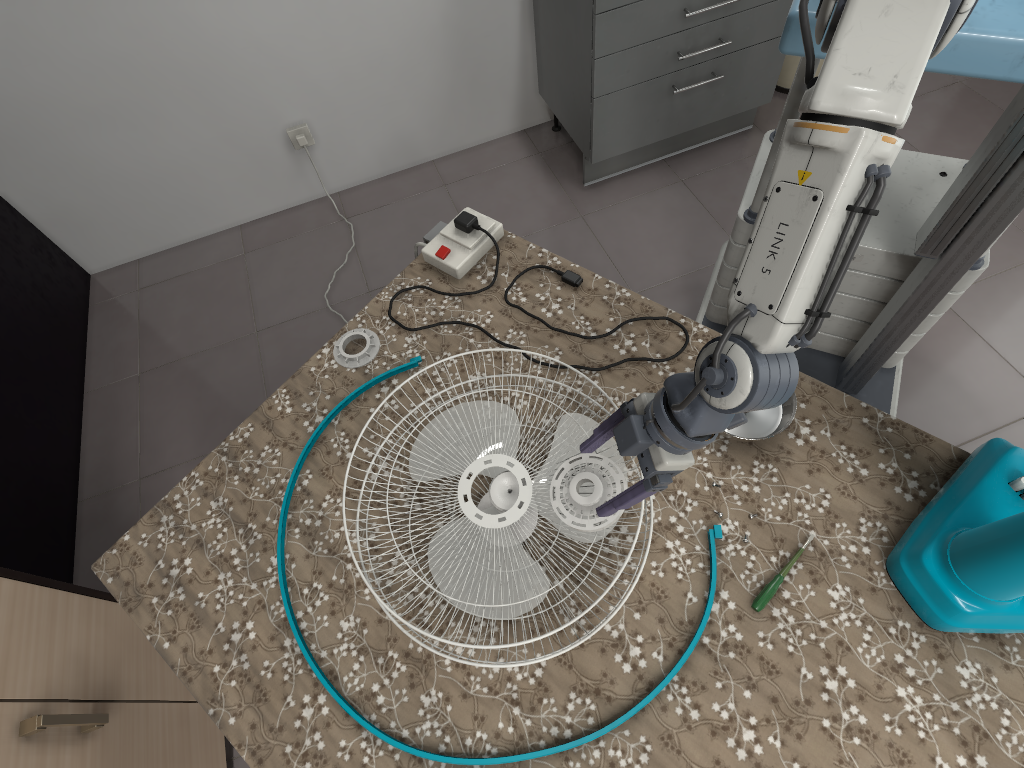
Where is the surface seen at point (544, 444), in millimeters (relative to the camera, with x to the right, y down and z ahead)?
(53, 99, 893)

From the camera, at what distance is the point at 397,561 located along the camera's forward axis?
0.822m

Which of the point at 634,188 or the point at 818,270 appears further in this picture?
the point at 634,188

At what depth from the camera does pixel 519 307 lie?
1.036m

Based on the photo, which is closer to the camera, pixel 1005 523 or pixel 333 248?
pixel 1005 523

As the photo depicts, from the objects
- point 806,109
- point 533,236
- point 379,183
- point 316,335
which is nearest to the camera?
point 806,109

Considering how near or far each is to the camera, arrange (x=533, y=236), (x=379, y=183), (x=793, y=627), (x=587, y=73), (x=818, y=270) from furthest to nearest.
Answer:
(x=379, y=183)
(x=533, y=236)
(x=587, y=73)
(x=793, y=627)
(x=818, y=270)

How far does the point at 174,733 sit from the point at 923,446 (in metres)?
1.542

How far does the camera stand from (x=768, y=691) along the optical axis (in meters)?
0.689

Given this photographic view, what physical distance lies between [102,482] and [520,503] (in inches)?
67.95

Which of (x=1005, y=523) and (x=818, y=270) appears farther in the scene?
(x=1005, y=523)

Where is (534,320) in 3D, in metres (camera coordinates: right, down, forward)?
(0.042, -0.120, 1.024)

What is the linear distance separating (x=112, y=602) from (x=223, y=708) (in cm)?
59.0

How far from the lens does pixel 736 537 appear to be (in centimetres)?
78.8

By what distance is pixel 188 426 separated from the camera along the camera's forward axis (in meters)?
1.898

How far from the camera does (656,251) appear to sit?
207.7 cm

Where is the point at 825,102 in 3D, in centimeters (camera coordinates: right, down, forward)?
(20.7, -18.6, 35.9)

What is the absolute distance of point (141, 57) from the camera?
5.929 feet

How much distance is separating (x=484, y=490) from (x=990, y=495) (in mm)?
687

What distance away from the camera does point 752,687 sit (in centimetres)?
69.3

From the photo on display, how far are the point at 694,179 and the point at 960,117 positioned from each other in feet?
3.773

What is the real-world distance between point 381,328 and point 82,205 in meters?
1.861

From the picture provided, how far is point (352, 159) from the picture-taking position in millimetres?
2357
